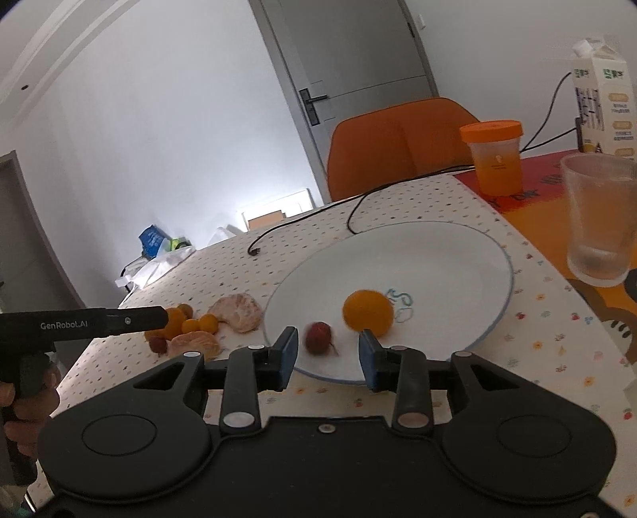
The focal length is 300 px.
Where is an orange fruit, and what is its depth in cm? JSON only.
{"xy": [366, 308], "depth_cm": 21.8}
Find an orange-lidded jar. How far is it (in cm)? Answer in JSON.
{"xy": [494, 141], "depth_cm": 34.3}
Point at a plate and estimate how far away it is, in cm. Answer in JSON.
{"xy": [445, 277], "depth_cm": 25.2}
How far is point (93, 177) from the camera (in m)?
1.68
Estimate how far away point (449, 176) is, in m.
0.52
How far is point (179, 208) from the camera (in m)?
1.84
